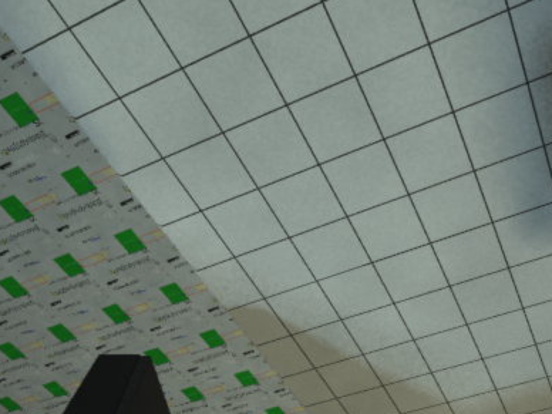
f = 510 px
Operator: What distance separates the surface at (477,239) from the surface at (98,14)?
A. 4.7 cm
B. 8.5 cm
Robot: B
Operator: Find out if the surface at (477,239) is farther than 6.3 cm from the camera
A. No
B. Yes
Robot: B
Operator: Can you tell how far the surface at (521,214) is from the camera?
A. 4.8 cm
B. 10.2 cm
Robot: B
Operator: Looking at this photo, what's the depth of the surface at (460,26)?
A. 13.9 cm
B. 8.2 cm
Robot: B
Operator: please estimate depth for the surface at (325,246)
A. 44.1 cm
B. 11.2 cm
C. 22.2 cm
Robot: B
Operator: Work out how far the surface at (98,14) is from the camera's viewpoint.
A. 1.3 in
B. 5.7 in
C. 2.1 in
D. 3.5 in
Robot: D
